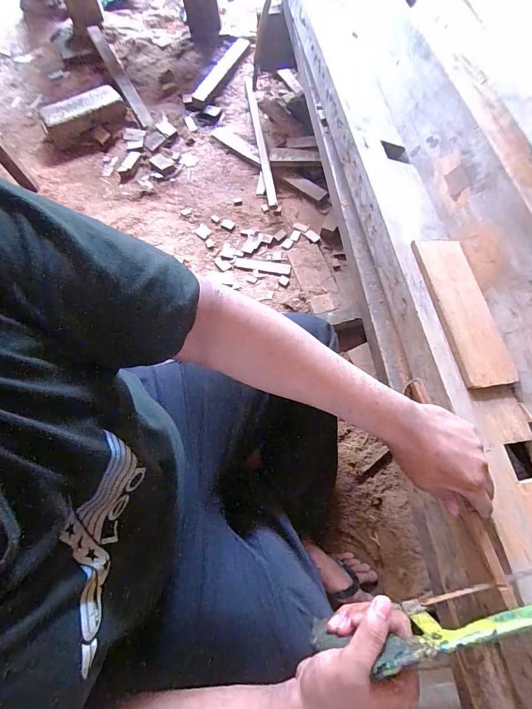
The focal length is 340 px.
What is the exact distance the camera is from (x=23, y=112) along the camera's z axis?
1.345 meters

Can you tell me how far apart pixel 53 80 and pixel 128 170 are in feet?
2.006

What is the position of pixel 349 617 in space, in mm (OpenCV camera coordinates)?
(75, 239, 310)

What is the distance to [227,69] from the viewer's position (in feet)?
4.648

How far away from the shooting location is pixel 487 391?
49.9 cm

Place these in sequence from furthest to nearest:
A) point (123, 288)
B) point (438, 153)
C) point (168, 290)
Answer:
point (438, 153), point (168, 290), point (123, 288)

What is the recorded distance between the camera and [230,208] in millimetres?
1091

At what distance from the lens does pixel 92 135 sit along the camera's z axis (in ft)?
3.841

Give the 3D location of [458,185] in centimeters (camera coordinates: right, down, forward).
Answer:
(35.3, -31.0, 62.9)

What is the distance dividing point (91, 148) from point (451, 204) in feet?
4.024

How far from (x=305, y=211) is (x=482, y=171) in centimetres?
53.2

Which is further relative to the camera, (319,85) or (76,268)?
(319,85)

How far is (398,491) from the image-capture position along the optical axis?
2.416 ft

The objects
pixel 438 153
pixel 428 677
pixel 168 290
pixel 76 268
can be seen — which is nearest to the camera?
pixel 76 268

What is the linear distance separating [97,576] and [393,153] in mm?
843

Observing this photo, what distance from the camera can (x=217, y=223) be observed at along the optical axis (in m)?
1.050

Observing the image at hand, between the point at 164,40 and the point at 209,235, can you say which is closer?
the point at 209,235

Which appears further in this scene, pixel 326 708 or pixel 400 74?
pixel 400 74

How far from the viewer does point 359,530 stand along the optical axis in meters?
0.716

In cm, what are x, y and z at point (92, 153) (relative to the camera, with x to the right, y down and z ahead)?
(-63.2, -73.2, 124.4)

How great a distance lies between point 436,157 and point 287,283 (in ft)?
1.424

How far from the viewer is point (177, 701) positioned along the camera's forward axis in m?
0.323
